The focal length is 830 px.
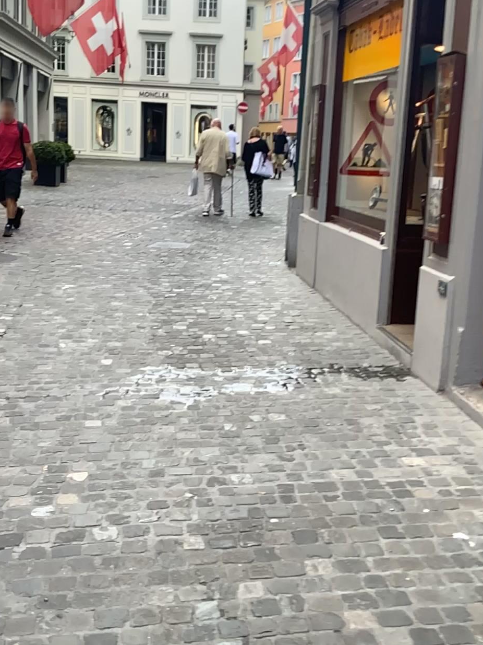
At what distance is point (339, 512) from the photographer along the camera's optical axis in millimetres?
3187

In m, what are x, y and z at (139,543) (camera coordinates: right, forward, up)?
(-0.36, 2.93, -0.77)

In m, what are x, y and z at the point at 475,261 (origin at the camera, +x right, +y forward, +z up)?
(1.25, 4.42, 0.33)

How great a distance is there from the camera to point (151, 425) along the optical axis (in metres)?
4.05

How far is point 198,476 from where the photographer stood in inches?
138

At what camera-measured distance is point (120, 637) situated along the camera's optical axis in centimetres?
240

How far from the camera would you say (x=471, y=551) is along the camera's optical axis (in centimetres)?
289

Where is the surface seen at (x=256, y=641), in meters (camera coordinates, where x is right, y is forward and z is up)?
(0.04, 2.38, -0.91)

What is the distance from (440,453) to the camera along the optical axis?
3.75 metres

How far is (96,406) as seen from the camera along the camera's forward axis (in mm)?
4291

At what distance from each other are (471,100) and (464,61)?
0.27 meters

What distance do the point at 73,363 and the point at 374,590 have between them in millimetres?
2797

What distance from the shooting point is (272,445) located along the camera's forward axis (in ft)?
12.6

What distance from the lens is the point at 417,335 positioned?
4.82 meters
